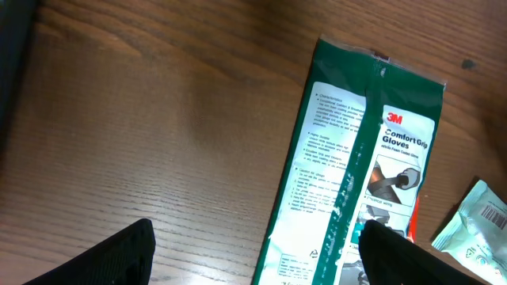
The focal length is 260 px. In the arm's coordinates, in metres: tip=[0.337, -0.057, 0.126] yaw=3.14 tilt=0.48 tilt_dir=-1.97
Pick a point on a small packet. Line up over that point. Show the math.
Small packet: pixel (472, 237)
Spot straight below the gripper: (224, 177)
Offset right in the image ≈ 0.260 m
Offset up in the image ≈ -0.069 m
Image right, in the arm's axes = (cos(yaw), sin(yaw)) = (cos(3.14), sin(3.14)) = (-1.000, 0.002)
Image up, in the arm's axes = (-sin(yaw), cos(yaw)) = (-0.002, -1.000)
Move = offset right · image right + offset up · image up = 0.260 · (-1.000, 0.002) + (-0.069) · (-0.002, -1.000) = (-0.260, 0.070) m
Goal = tip + move = (0.337, -0.057) + (-0.260, 0.070) = (0.077, 0.013) m
Distance to move = √((-0.260)² + 0.070²) = 0.269 m
Already lined up (within 0.02 m)? 0.269 ≥ 0.02, so no
